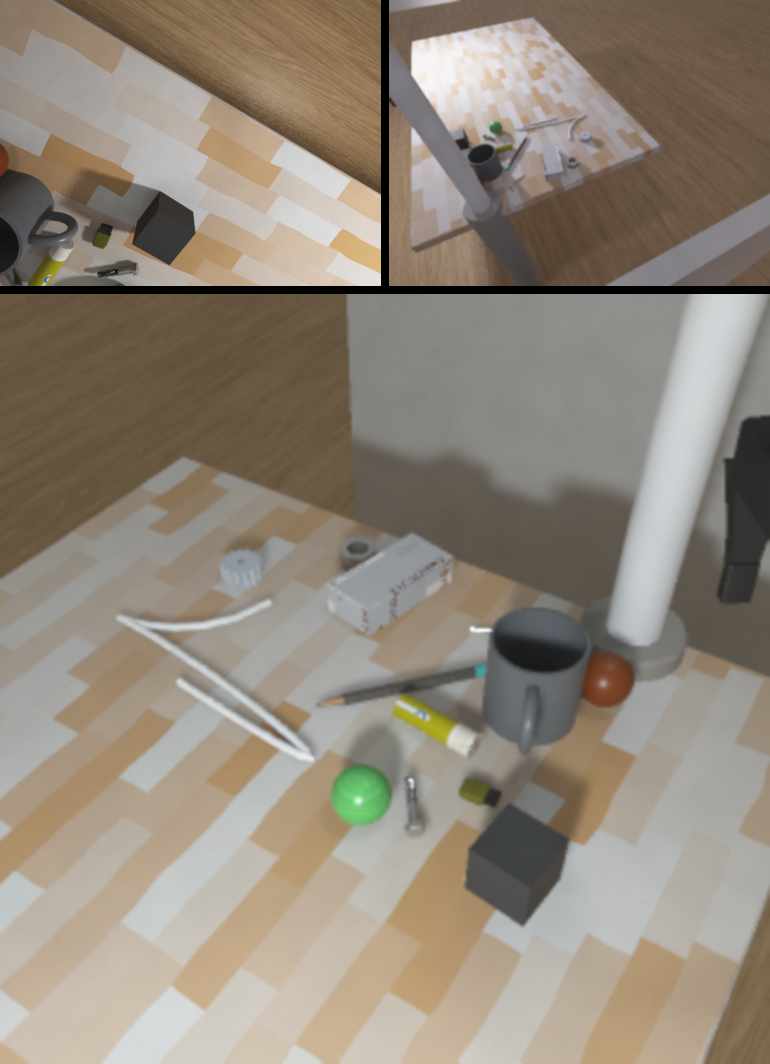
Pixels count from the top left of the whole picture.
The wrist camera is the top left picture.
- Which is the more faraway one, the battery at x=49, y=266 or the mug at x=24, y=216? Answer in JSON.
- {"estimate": "battery"}
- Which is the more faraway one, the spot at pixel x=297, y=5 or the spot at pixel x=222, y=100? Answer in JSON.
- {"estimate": "spot at pixel x=297, y=5"}
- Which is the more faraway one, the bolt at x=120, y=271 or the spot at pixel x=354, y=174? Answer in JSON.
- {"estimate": "spot at pixel x=354, y=174"}
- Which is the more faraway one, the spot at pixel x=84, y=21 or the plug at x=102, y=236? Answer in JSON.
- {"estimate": "plug at x=102, y=236"}
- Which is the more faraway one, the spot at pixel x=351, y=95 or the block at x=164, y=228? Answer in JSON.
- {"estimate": "spot at pixel x=351, y=95"}
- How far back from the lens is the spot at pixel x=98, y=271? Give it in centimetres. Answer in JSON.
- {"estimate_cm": 37.8}
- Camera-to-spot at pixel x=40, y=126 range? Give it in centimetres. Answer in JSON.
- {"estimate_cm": 32.7}
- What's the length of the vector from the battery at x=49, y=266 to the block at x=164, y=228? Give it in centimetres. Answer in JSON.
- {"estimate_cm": 14.3}
